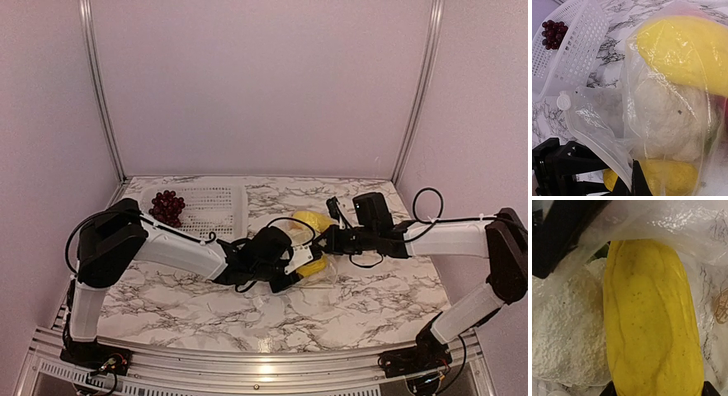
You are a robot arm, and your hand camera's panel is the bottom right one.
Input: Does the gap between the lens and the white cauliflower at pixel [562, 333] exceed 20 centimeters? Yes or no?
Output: no
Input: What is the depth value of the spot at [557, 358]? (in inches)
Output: 4.2 inches
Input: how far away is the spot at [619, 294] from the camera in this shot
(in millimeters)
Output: 86 millimeters
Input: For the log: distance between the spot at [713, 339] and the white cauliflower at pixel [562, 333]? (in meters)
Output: 0.097 meters
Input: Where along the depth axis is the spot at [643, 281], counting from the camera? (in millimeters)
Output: 85 millimeters
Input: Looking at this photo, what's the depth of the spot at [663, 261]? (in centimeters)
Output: 9.1 centimeters
